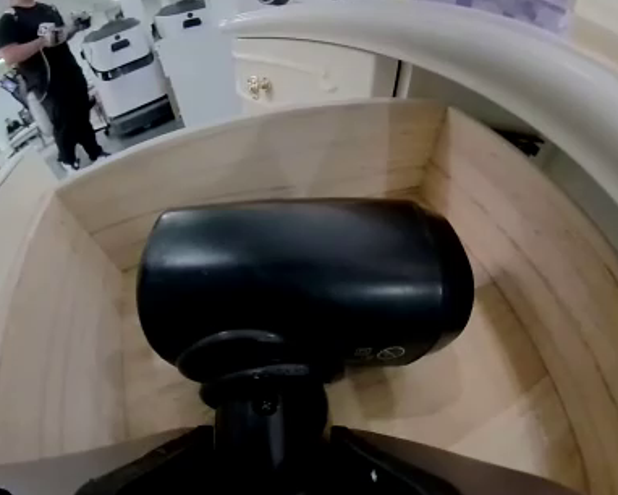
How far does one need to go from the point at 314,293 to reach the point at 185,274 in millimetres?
44

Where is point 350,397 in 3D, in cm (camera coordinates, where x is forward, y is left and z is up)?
(10.8, -2.3, -7.3)

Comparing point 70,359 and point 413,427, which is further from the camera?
point 413,427

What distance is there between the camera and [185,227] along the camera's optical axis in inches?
3.32

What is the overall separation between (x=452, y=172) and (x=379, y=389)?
0.16 m

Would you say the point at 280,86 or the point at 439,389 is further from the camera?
the point at 280,86

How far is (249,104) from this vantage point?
363mm

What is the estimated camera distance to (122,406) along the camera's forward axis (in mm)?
86

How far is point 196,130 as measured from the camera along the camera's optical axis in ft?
0.38

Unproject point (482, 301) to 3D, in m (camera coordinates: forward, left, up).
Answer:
(0.150, -0.118, -0.030)

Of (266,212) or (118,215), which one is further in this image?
(118,215)

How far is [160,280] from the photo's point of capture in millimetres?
73

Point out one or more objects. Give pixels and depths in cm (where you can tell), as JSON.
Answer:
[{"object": "open wooden drawer", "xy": [533, 288]}, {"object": "hair dryer", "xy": [308, 288], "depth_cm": 7.9}]

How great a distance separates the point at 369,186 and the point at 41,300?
0.21m

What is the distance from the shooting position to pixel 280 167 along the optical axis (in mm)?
151

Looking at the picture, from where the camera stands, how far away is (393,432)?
96mm

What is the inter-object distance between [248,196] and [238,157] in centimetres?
2.6

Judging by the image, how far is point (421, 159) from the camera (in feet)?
0.63
